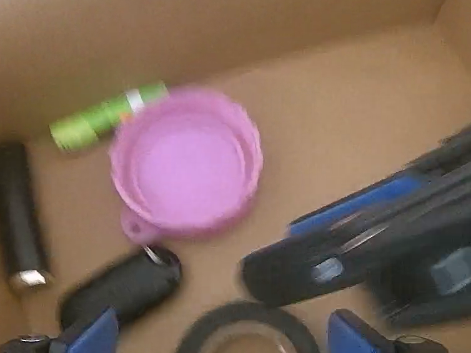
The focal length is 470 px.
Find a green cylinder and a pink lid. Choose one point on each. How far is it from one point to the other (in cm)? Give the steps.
Green cylinder: at (105, 116), depth ≈ 22.1 cm
Pink lid: at (185, 172), depth ≈ 21.1 cm
Offset across the image ≈ 4.9 cm
Depth offset = 22.1 − 21.1 = 1.0 cm
Total distance = √(offset across the image² + depth offset²) = √(4.9² + 1.0²) = 5.0 cm
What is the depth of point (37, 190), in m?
0.22
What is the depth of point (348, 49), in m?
0.25
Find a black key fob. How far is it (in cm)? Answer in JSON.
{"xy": [121, 287], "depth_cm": 19.3}
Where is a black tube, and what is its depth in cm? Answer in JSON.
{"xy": [19, 216], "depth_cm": 20.4}
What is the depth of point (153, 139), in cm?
21.4
